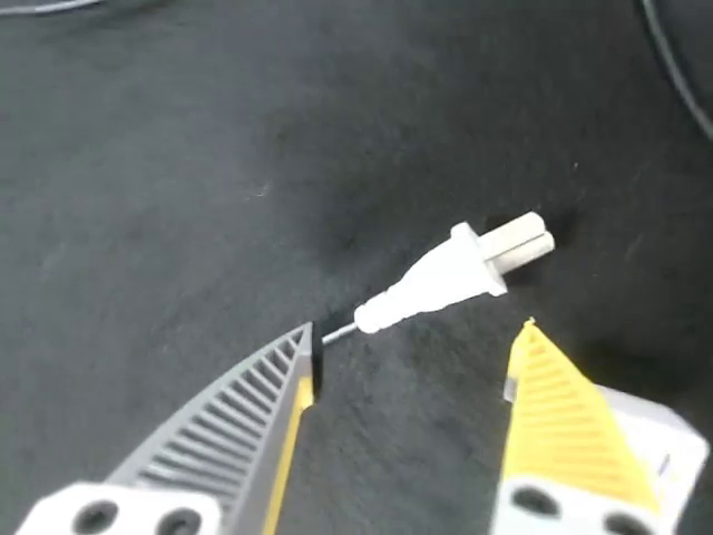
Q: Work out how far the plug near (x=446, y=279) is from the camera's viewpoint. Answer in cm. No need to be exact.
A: About 13cm.
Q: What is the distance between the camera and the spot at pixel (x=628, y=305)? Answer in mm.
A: That's 135mm.
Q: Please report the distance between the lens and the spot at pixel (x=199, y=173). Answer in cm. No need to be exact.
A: It's 15cm away.
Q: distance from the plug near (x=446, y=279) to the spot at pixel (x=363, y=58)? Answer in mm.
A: ~62mm
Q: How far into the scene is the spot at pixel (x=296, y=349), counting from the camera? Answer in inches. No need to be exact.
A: Estimated at 4in.
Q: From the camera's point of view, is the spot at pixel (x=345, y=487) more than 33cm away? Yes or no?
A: No.
